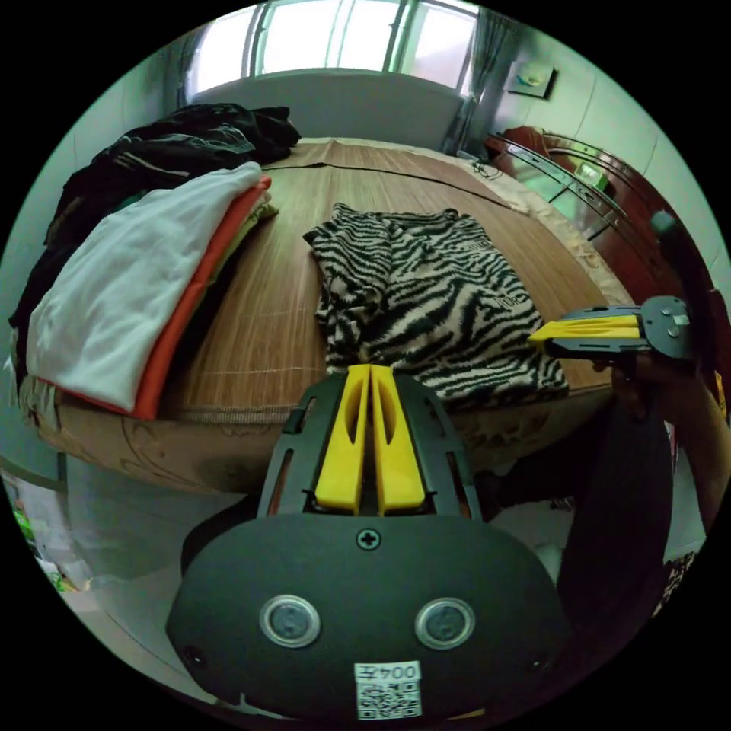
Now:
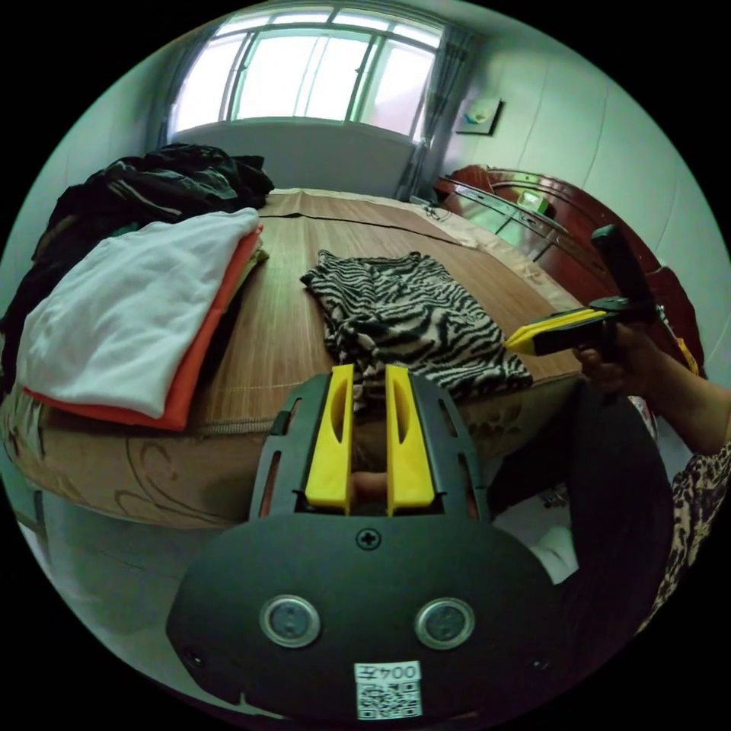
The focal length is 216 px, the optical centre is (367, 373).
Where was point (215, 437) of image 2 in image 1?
[190, 424]
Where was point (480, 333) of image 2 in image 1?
[517, 323]
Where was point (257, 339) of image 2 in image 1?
[244, 312]
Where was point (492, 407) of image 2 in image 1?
[510, 417]
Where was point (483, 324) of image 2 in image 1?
[523, 310]
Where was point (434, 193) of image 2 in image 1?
[484, 150]
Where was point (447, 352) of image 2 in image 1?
[469, 347]
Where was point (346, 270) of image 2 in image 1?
[359, 228]
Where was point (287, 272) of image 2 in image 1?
[294, 230]
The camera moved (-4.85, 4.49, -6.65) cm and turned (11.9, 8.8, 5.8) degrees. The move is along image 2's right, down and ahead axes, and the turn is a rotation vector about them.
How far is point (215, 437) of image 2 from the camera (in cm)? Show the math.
Same point in image 1: (190, 424)
Lens distortion: too large to triangulate
Depth by eye ≈ 22.4 cm
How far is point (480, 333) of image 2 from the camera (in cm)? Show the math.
Same point in image 1: (517, 323)
Lens distortion: too large to triangulate
Depth by eye ≈ 40.5 cm
